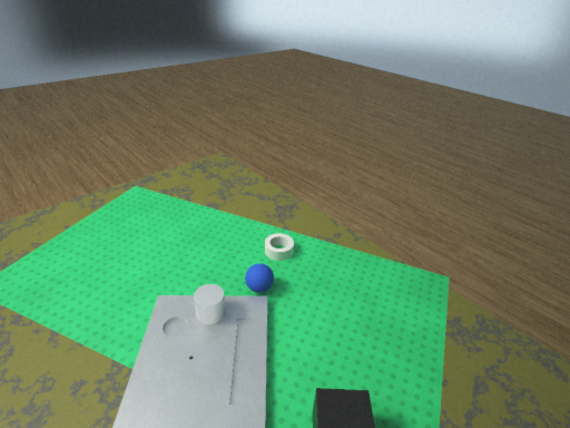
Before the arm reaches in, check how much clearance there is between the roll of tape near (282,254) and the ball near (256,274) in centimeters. 4.5 cm
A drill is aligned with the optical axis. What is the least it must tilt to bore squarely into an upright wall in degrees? 35°
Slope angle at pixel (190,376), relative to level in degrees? 0°
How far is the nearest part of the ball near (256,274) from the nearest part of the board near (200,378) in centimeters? 0.6 cm
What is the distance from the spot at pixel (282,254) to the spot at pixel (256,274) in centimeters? 8.7 cm
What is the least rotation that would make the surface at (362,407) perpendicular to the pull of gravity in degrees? 0°
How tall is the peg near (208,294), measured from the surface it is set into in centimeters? 3.5 cm
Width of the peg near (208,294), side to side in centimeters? 3.9 cm
